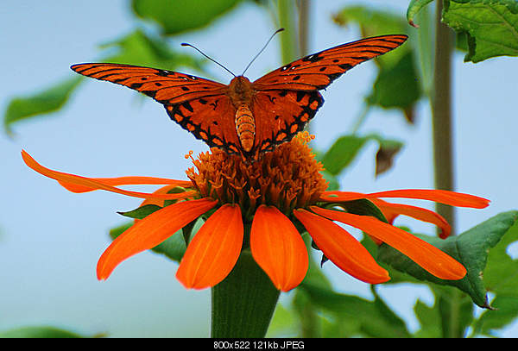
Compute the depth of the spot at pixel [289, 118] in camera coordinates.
14.4 centimetres
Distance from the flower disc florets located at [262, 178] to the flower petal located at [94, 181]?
3.0 centimetres
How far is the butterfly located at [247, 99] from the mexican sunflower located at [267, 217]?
2.6 centimetres
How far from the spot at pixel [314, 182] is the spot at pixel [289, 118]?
1.3 centimetres
